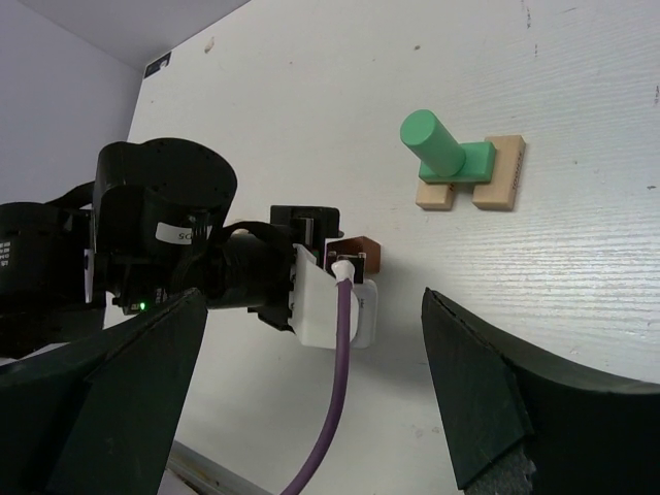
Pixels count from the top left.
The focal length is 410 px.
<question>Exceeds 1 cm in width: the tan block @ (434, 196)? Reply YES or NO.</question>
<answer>YES</answer>
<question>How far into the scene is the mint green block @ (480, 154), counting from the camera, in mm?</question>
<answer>324</answer>
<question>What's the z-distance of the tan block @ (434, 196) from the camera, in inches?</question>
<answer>14.1</answer>
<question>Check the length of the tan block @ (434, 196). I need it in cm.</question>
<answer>3.3</answer>
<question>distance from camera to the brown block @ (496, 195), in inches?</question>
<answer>12.7</answer>
